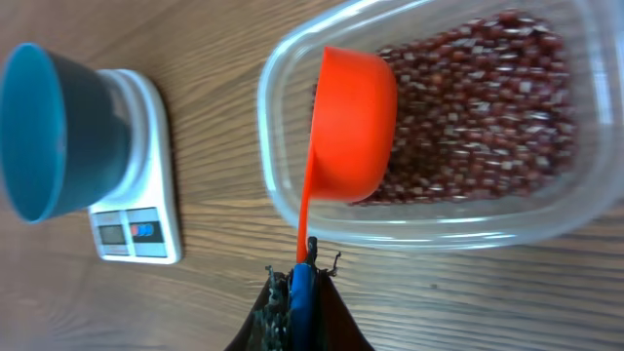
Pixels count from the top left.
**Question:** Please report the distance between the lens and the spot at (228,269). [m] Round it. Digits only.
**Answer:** 0.30

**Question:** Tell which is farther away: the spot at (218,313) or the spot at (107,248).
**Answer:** spot at (107,248)

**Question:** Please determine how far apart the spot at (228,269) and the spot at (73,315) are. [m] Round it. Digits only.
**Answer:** 0.36

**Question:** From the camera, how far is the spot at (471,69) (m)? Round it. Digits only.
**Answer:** 0.16

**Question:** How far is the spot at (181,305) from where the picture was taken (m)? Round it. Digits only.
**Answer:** 0.34

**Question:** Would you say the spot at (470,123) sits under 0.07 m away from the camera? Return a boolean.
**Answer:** False

